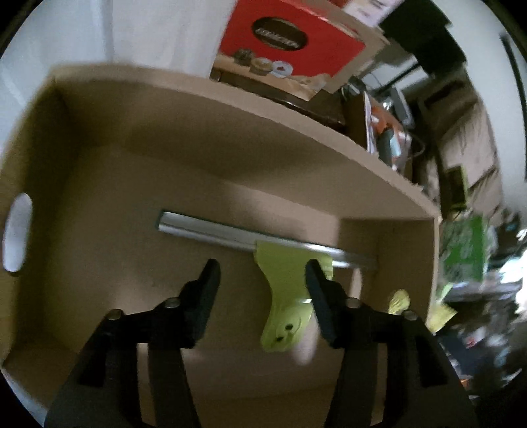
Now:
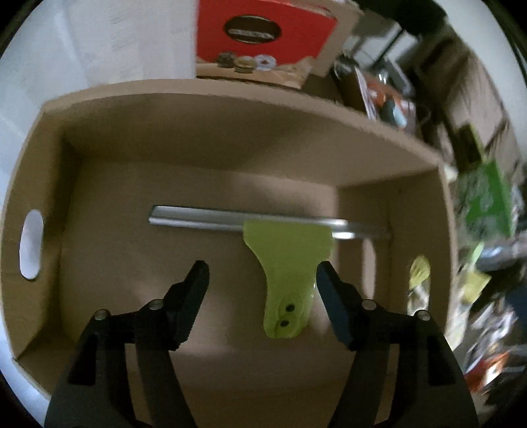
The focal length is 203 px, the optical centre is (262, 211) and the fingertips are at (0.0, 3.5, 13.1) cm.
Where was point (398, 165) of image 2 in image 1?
[398, 209]
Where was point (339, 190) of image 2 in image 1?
[341, 221]
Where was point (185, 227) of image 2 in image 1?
[194, 238]
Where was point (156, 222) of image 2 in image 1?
[164, 229]
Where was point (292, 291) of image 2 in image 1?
[293, 311]
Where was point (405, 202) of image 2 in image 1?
[397, 241]
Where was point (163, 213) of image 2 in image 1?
[172, 221]
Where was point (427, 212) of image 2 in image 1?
[415, 255]
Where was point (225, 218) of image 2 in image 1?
[234, 235]
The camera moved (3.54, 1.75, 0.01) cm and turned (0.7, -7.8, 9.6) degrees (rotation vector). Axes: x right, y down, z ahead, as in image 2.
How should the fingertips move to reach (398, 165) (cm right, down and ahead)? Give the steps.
In image 1: (398, 209)
Lens distortion: too large to triangulate
Depth by eye ~ 14.5 cm
Right of the camera ~ 11.9 cm
Down from the camera ~ -4.0 cm
Offset = (right, down, depth) - fingertips = (11.9, -4.0, 14.5) - (0.0, 3.5, 13.1) = (11.9, -7.5, 1.4) cm
Between the fingers? no
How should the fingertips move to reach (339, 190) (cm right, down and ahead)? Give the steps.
In image 1: (341, 221)
Lens distortion: small
Without the rotation = (341, 221) rotated by (-0.7, 7.8, -9.6) degrees = (376, 208)
Disparity in x = 376 - 339 = 37 px
Pixels from centre = 376 - 262 = 114 px
Depth = (focal length * move right - pixels from centre * move ahead) / disparity = (203 * 3.54 - 114 * 0.01) / 37 = (718.62 - 1.14) / 37 = 717.48 / 37 = 19.4 cm
Right of the camera ~ 7.8 cm
Down from the camera ~ -2.2 cm
Offset = (right, down, depth) - fingertips = (7.8, -2.2, 19.4) - (0.0, 3.5, 13.1) = (7.8, -5.7, 6.3) cm
Between the fingers? no
